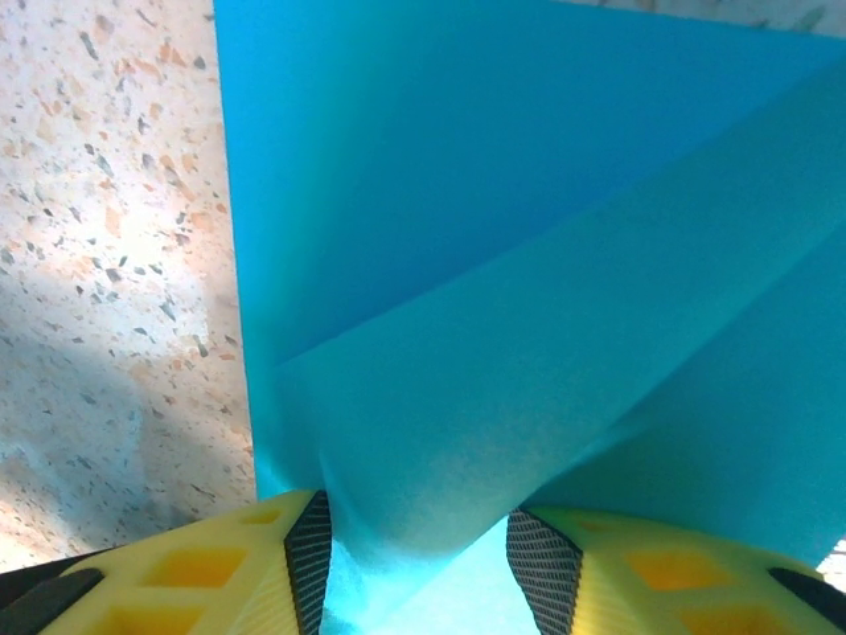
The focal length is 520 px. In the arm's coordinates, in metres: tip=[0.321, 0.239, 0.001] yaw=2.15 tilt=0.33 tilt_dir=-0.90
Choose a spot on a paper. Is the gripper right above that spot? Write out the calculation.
Paper: pixel (529, 343)
Spot straight below the gripper: (432, 515)
Gap right in the image ≈ 0.014 m
Gap up in the image ≈ 0.040 m
Image right, in the arm's axes = (cos(yaw), sin(yaw)) = (cos(2.15), sin(2.15)) = (-0.547, 0.837)
Image up, in the arm's axes = (-sin(yaw), cos(yaw)) = (-0.837, -0.547)
Move = gap right * image right + gap up * image up = 0.014 * (-0.547, 0.837) + 0.040 * (-0.837, -0.547) = (-0.041, -0.010) m
New position = tip + move = (0.321, 0.239) + (-0.041, -0.010) = (0.280, 0.229) m
Length of the move = sqrt((-0.041)^2 + (-0.010)^2) = 0.042 m
Lined up (within 0.02 m)? 0.042 >= 0.02, so no
